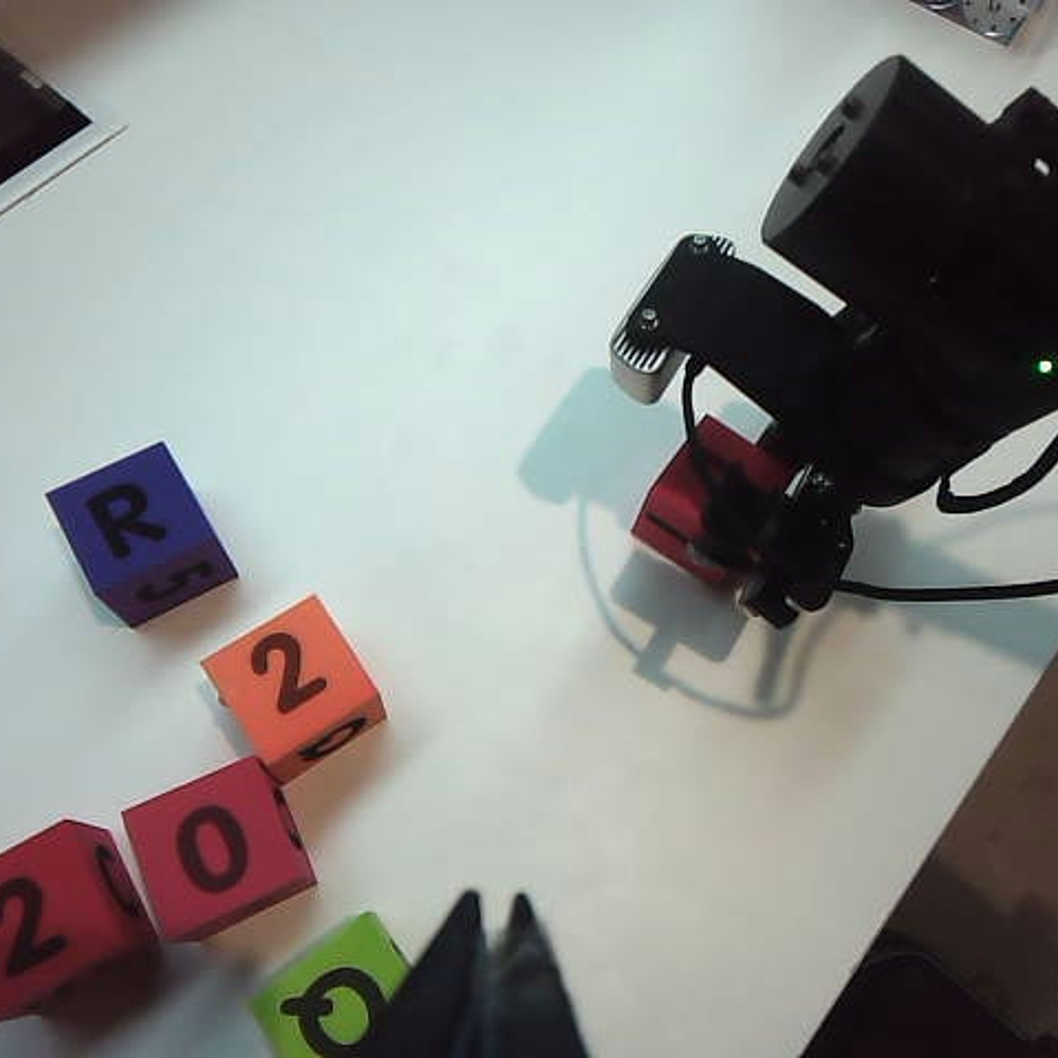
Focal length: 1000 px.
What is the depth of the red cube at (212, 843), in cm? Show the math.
Physical span ≈ 5.3 cm
Endpoints: (187, 782), (243, 916)
Span in pixels = √((243 - 187)² + (916 - 782)²) = 145 px
Distance from the camera = focal length × physical span / span in pixels = 1000 × 5.3 / 145 = 36.6 cm
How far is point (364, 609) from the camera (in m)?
0.462
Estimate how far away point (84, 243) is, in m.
0.512
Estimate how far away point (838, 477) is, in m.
0.375
